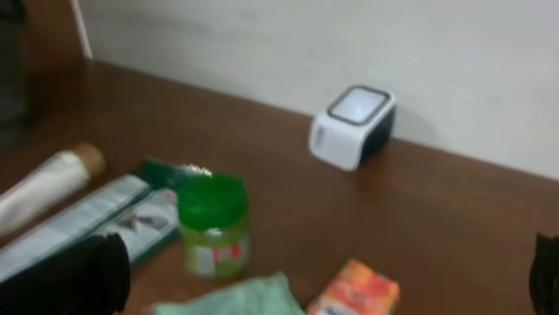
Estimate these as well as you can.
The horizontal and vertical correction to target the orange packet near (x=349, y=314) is 1.0 inches right and 8.7 inches down.
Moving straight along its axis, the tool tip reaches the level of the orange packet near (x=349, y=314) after 6.5 inches.
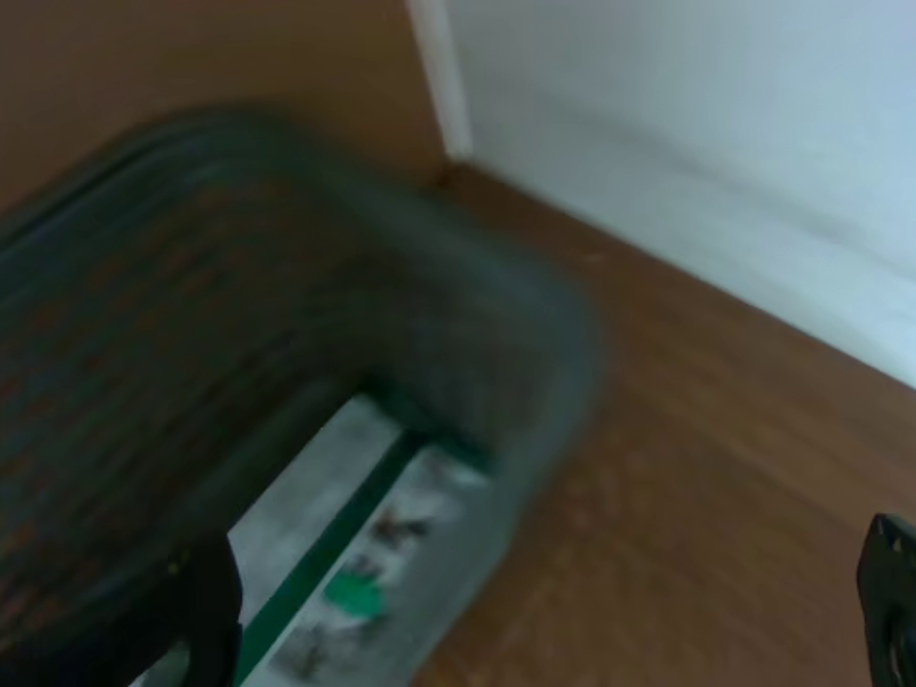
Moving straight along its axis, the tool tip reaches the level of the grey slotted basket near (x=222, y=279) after 12.7 inches.
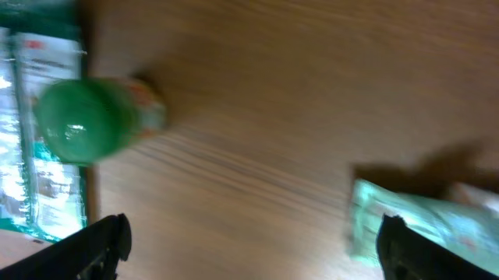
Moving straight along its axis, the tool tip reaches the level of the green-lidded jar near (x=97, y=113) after 3.9 inches.
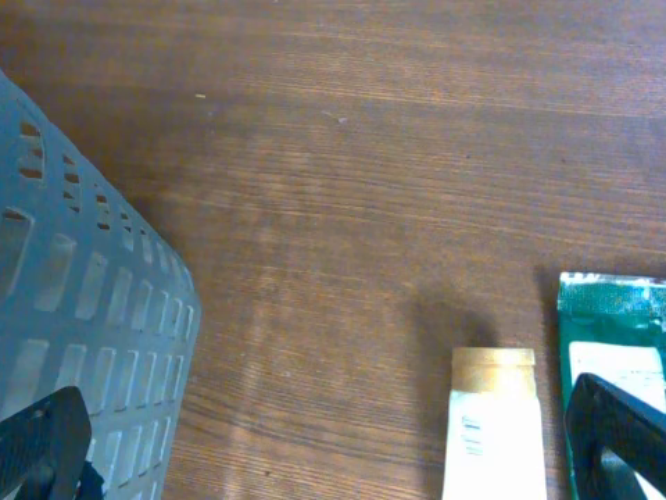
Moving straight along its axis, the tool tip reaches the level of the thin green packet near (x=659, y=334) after 6.2 inches.
